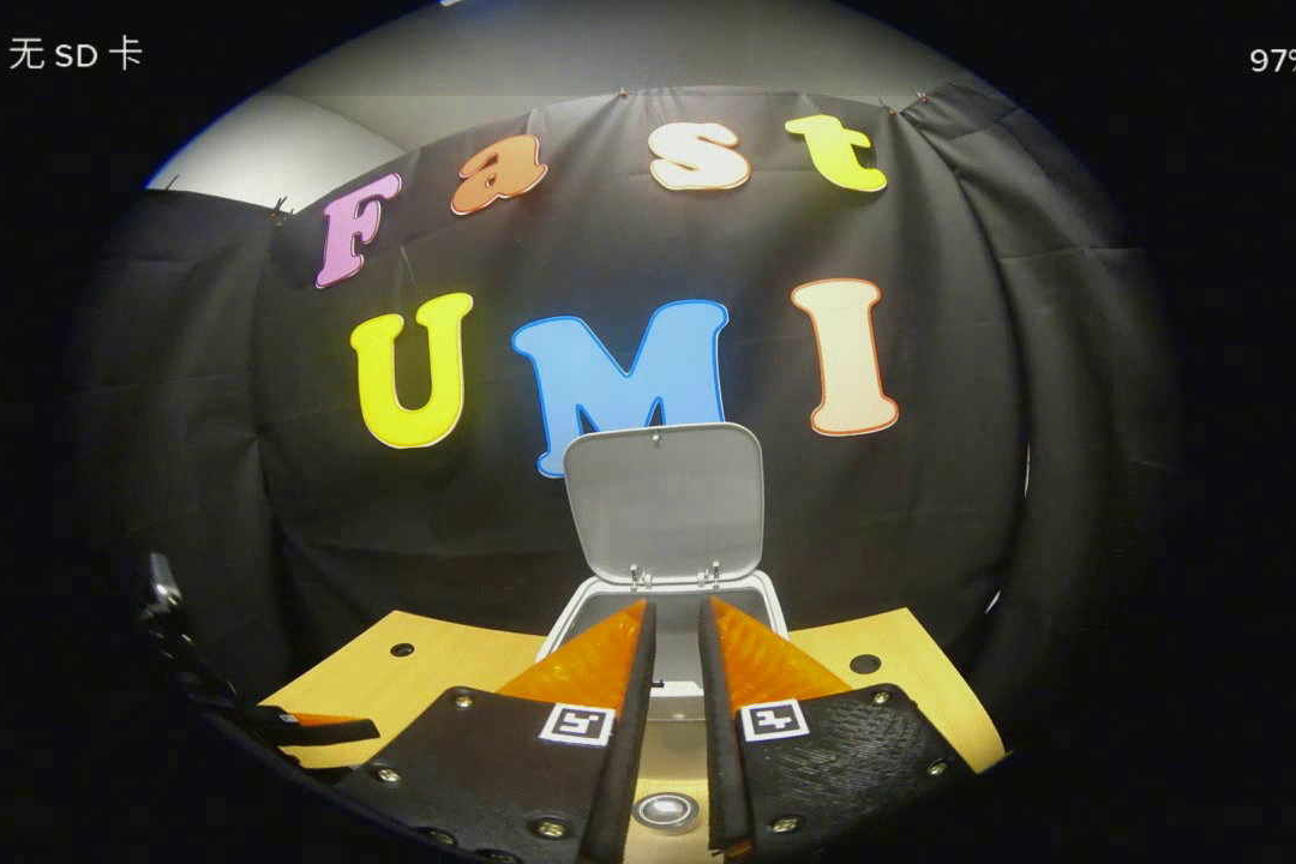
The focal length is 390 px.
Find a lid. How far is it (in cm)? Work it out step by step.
Pixel: (663, 481)
Opposite edges: (571, 510), (762, 499)
Apparent size = √((762 − 571)² + (510 − 499)²) = 191 px
Physical size ≈ 18.9 cm
Distance = focal length × physical size ÷ apparent size = 390 × 18.9 ÷ 191 = 38.6 cm
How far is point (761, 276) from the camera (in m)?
0.578
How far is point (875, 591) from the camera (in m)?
0.651
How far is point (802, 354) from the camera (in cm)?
60.3
